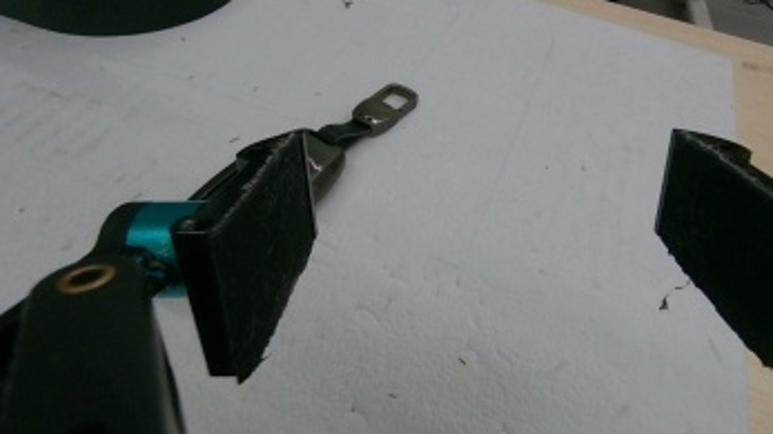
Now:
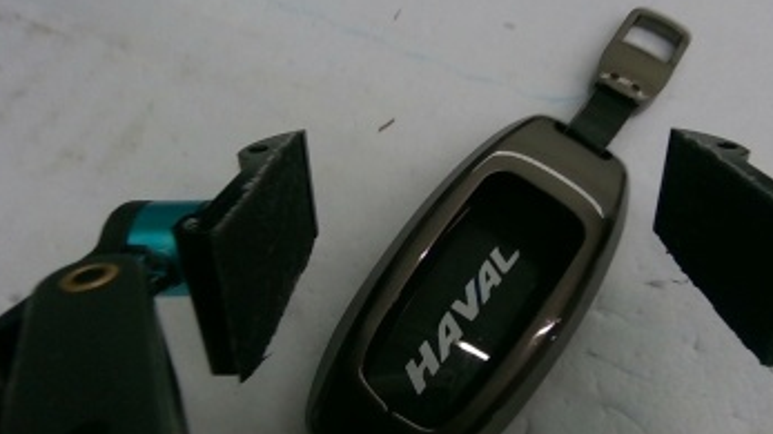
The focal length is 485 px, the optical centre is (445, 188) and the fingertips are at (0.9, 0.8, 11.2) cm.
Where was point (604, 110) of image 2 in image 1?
[348, 129]
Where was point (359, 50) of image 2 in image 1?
[229, 105]
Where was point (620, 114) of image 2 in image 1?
[357, 132]
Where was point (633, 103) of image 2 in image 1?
[368, 128]
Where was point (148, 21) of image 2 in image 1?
[114, 91]
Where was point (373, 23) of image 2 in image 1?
[240, 92]
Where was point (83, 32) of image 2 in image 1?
[77, 96]
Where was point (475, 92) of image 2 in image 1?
[288, 125]
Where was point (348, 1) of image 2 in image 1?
[229, 82]
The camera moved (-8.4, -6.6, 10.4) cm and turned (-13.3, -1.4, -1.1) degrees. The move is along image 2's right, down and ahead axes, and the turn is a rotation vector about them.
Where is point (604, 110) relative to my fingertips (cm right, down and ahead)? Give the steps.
In image 1: (348, 129)
Lens distortion: small
Corrected for the turn = (348, 129) rotated by (13.3, 1.4, 1.1) degrees = (357, 8)
Parallax in x = 357 - 604 = -247 px
Pixels from centre = 357 - 445 = -88 px
Depth = (focal length · move right - pixels from centre · move ahead) / parallax = (485 · (-8.4) - (-88) · 10.4) / (-247) = (-4074 - (-915.2)) / (-247) = -3158.8 / (-247) = 12.8 cm
Right of the camera = (x - centre x) · depth / focal length = (604 - 445) · 12.8 / 485 = 4.2 cm
Down from the camera = (y - centre y) · depth / focal length = (110 - 188) · 12.8 / 485 = -2.1 cm
Offset = (right, down, depth) - fingertips = (4.2, -2.1, 12.8) - (0.9, 0.8, 11.2) = (3.3, -2.9, 1.6) cm
Between the fingers? no
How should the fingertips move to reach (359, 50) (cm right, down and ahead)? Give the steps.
In image 1: (229, 105)
Lens distortion: small
Corrected for the turn = (229, 105) rotated by (13.3, 1.4, 1.1) degrees = (231, -21)
Parallax in x = 231 - 359 = -128 px
Pixels from centre = 231 - 445 = -214 px
Depth = (focal length · move right - pixels from centre · move ahead) / parallax = (485 · (-8.4) - (-214) · 10.4) / (-128) = (-4074 - (-2225.6)) / (-128) = -1848.4 / (-128) = 14.4 cm
Right of the camera = (x - centre x) · depth / focal length = (359 - 445) · 14.4 / 485 = -2.6 cm
Down from the camera = (y - centre y) · depth / focal length = (50 - 188) · 14.4 / 485 = -4.1 cm
Offset = (right, down, depth) - fingertips = (-2.6, -4.1, 14.4) - (0.9, 0.8, 11.2) = (-3.5, -4.9, 3.2) cm
Between the fingers? no
